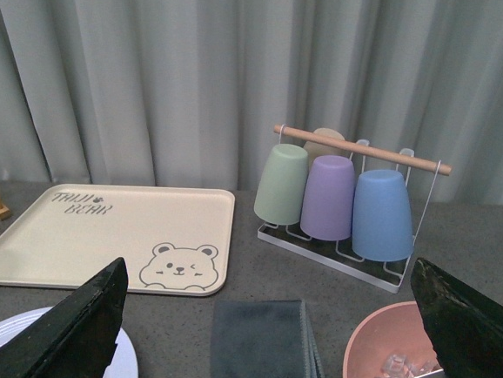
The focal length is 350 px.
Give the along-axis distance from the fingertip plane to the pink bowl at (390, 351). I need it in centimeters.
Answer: 15.1 centimeters.
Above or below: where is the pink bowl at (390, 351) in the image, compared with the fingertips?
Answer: Below.
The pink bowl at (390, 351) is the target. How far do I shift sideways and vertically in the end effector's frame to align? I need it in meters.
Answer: 0.156 meters right, 0.258 meters down.
